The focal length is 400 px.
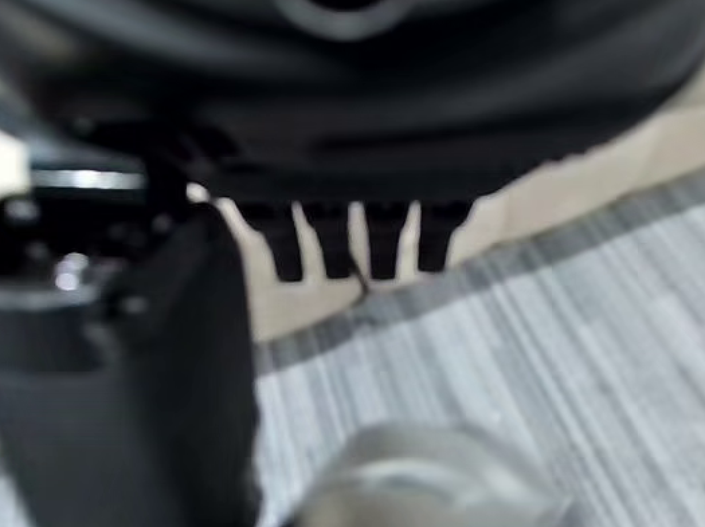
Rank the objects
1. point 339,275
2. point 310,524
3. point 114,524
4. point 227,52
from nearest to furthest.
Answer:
point 227,52, point 114,524, point 310,524, point 339,275

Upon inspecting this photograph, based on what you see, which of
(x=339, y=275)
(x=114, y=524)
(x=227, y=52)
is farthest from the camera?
(x=339, y=275)

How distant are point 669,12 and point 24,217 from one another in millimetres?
90

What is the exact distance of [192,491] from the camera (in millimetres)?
71

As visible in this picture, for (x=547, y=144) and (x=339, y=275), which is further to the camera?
(x=339, y=275)

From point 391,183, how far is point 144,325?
0.04 metres

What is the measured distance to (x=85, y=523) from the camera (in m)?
0.07

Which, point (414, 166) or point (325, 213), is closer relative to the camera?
point (414, 166)

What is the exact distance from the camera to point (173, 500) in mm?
69

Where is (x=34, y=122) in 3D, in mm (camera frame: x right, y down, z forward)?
(-43, -19, 58)

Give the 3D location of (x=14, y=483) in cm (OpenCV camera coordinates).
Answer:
(-5.3, 3.5, 6.6)

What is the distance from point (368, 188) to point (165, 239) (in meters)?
0.04

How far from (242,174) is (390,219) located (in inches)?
2.06

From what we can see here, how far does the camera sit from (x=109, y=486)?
2.58 inches

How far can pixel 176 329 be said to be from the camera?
0.211 ft

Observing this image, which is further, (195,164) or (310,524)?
(310,524)

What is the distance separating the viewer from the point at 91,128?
0.186 ft

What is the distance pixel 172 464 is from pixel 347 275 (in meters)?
0.08

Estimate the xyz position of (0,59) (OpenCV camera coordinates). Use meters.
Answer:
(-0.040, -0.023, 0.049)

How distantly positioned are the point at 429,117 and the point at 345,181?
0.074 feet

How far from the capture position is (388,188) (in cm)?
7.5

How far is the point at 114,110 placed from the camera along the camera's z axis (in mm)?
54

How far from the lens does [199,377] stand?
70mm
